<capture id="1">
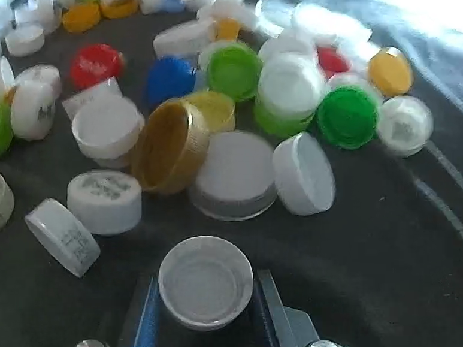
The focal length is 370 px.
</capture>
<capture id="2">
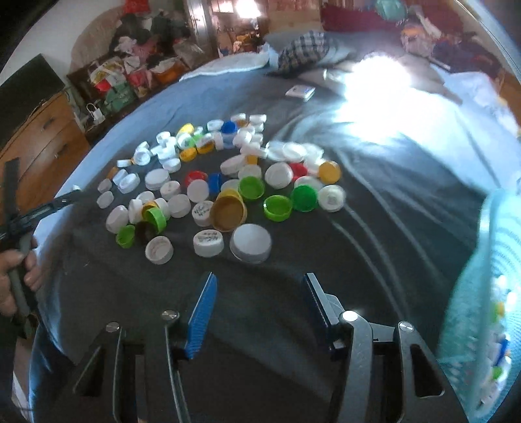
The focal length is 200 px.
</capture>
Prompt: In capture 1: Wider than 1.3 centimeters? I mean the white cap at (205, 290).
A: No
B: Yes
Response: B

